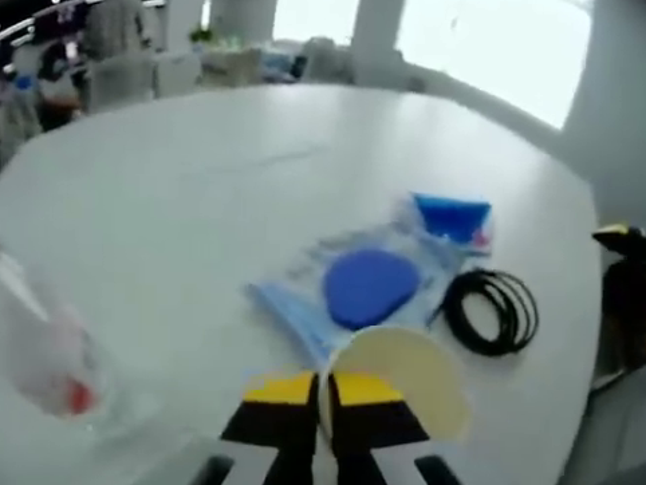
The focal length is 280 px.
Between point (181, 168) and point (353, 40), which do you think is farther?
point (353, 40)

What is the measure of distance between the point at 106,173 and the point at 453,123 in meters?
1.156

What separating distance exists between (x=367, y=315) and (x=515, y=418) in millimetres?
179

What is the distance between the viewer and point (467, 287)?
0.288 metres

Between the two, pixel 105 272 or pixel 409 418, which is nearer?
pixel 409 418

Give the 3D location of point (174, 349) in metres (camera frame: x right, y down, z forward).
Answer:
(-0.117, 0.083, 0.191)

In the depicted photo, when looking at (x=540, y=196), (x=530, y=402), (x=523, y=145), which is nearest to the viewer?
(x=530, y=402)

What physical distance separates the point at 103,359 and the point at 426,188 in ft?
1.675

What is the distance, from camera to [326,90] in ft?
3.270

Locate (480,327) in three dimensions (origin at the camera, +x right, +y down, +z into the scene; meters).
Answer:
(0.166, 0.088, 0.257)

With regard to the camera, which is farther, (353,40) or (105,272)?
(353,40)

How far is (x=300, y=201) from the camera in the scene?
0.370 m

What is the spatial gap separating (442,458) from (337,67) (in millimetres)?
2430

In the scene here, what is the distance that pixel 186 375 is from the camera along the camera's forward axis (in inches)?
6.98

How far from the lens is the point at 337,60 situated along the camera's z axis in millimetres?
1961

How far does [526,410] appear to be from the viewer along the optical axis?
184mm

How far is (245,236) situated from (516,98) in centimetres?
244.2

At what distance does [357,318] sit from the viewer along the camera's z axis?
0.232m

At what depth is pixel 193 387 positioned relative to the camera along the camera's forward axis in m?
0.172

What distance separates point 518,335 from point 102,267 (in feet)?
1.502

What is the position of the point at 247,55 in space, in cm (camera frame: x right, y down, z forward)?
(-82.1, -207.8, 257.3)

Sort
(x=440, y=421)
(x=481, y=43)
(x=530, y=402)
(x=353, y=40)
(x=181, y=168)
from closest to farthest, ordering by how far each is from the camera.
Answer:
(x=440, y=421)
(x=530, y=402)
(x=181, y=168)
(x=481, y=43)
(x=353, y=40)

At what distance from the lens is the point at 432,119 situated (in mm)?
947
